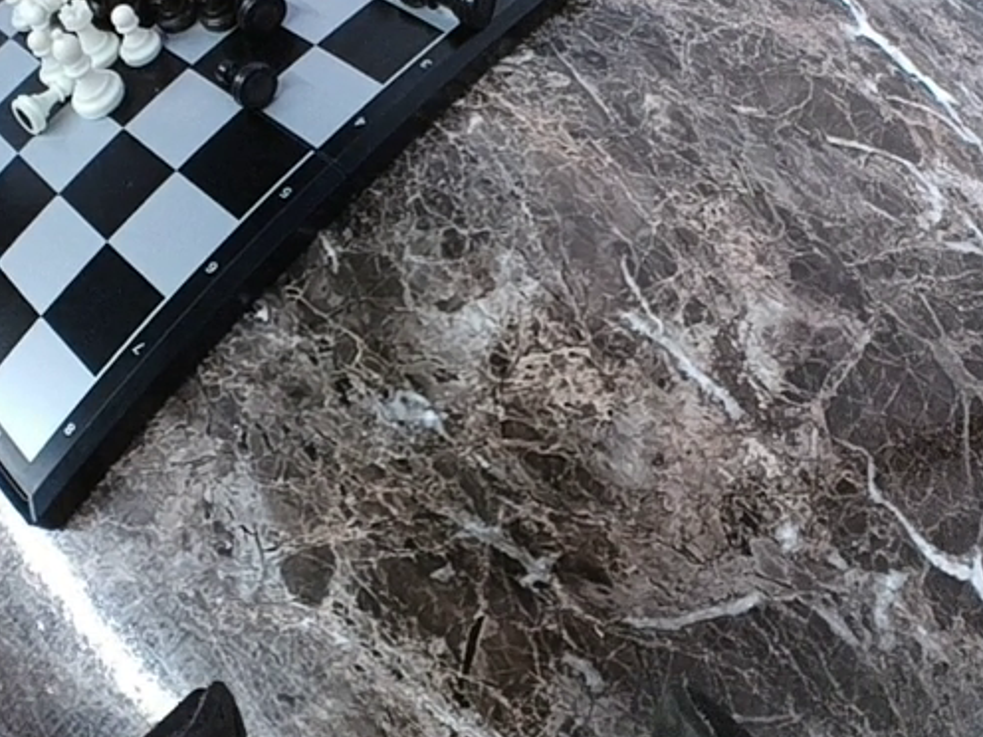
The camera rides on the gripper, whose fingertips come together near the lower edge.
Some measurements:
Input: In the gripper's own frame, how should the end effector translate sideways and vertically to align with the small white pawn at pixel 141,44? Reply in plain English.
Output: It's 10.8 cm left and 10.8 cm up.
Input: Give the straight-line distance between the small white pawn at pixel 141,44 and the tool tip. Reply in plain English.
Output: It's 23.2 cm.
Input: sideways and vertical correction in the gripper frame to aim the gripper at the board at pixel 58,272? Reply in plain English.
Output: You'd move 12.3 cm left and 3.7 cm up.
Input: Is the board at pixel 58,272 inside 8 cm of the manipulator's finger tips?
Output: no
